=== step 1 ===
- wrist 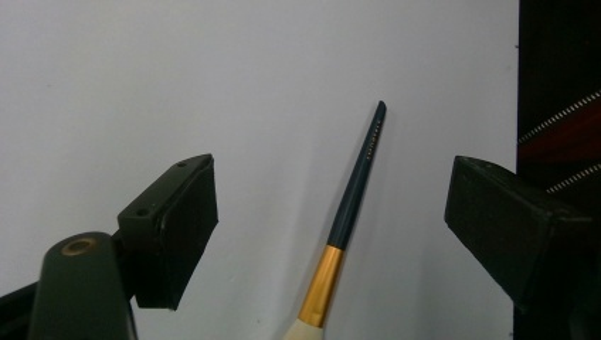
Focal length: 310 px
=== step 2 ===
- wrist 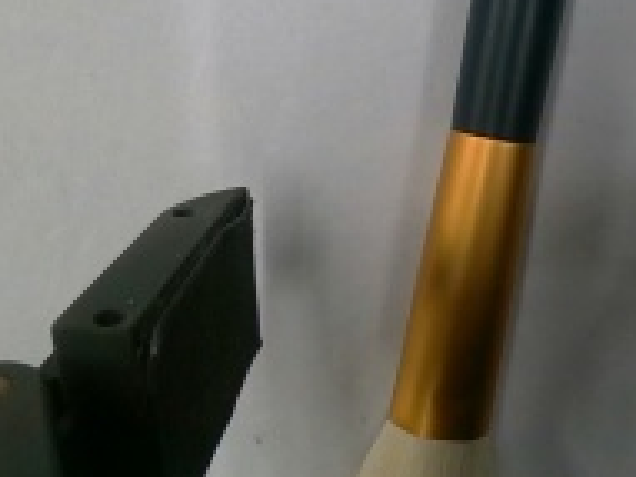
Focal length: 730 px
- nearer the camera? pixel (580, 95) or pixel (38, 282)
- The nearer one is pixel (580, 95).
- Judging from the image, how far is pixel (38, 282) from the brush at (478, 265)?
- The distance is about 7.3 centimetres.
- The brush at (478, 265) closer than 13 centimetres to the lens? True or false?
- True
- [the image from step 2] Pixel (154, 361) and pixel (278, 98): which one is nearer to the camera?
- The closer one is pixel (154, 361).
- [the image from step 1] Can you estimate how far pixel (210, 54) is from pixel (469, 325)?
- Looks like 25.3 centimetres.
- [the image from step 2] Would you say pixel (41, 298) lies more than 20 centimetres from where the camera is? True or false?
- False
